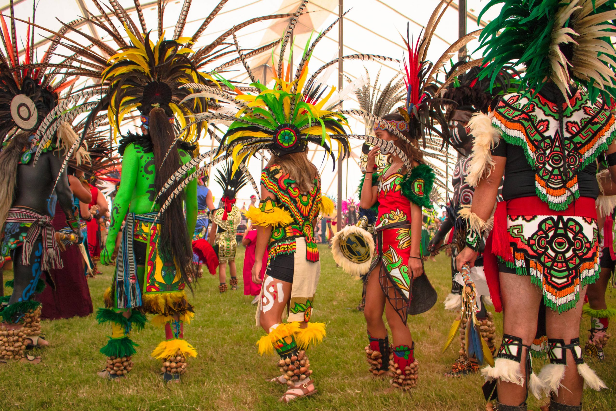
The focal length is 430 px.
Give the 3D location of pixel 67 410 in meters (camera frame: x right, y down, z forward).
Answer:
(-1.54, 1.31, 2.77)

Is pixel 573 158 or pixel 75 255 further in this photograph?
pixel 75 255

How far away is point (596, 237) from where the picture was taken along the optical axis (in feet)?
6.77

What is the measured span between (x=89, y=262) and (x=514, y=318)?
16.8 feet

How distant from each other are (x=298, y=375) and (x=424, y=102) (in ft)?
6.90

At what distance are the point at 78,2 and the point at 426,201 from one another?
828 cm

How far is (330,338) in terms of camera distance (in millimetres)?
4312

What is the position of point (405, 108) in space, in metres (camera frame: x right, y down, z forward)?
(0.72, -0.72, 3.22)

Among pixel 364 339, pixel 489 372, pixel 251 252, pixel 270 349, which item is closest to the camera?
pixel 489 372

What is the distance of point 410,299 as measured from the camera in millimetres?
3164

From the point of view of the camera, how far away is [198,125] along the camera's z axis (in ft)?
12.1

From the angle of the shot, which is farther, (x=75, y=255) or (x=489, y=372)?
(x=75, y=255)

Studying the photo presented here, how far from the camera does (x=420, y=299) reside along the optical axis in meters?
3.19

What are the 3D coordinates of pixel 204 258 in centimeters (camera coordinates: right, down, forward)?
(-143, 74, 604)

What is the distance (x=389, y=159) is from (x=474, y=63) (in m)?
0.90

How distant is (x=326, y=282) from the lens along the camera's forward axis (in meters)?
7.64

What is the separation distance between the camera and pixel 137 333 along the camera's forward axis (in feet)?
14.7

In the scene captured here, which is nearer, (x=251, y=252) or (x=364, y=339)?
(x=364, y=339)

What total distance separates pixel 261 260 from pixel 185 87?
1514 millimetres

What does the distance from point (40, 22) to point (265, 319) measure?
8205 millimetres

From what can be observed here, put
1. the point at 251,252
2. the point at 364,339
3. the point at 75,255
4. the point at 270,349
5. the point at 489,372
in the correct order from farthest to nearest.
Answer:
the point at 251,252, the point at 75,255, the point at 364,339, the point at 270,349, the point at 489,372

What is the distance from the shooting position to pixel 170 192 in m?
3.18

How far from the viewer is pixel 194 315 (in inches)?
208
